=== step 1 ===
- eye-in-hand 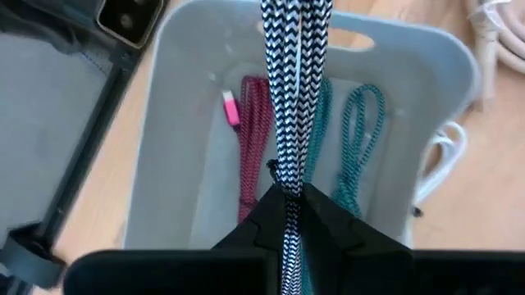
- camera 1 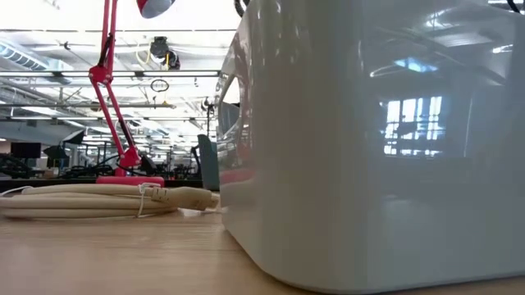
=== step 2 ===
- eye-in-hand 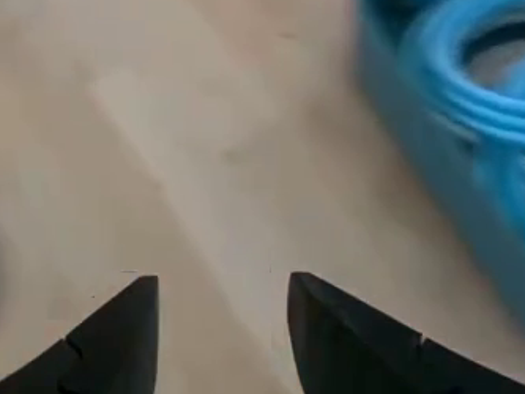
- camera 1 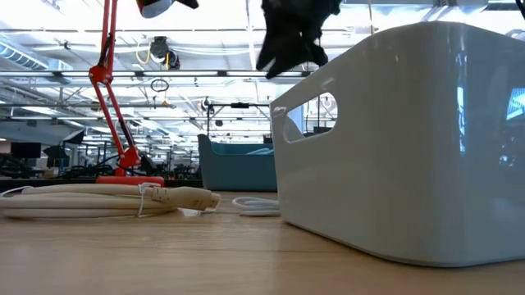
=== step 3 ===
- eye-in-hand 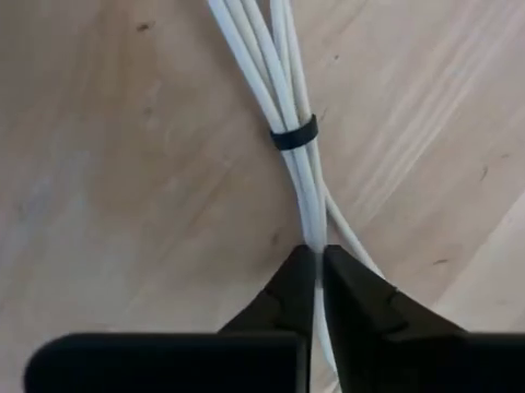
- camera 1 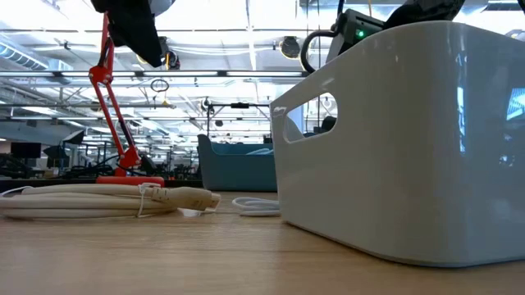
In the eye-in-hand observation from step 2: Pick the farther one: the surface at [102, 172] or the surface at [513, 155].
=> surface at [102, 172]
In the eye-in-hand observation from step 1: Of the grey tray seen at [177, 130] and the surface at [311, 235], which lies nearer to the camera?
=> surface at [311, 235]
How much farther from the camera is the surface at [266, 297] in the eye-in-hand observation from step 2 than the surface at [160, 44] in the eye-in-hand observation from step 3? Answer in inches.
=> 8.4
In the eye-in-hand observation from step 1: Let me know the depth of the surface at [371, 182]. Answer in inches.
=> 7.4
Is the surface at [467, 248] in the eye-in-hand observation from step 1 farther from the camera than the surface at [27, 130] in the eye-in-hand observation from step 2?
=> Nope
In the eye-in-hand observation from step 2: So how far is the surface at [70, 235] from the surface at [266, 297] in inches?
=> 5.0
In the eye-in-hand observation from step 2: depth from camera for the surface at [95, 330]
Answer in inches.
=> 2.9
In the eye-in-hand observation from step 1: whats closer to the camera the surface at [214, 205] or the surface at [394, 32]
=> surface at [394, 32]
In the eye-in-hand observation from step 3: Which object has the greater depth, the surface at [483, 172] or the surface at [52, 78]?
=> surface at [483, 172]
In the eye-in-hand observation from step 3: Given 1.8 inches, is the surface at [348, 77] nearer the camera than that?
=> Nope
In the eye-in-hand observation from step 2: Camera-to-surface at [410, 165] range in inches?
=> 12.7
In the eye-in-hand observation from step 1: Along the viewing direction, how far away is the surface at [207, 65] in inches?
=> 7.3
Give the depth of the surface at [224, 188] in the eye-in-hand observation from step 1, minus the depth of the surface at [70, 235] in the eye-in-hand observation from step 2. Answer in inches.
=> -4.3
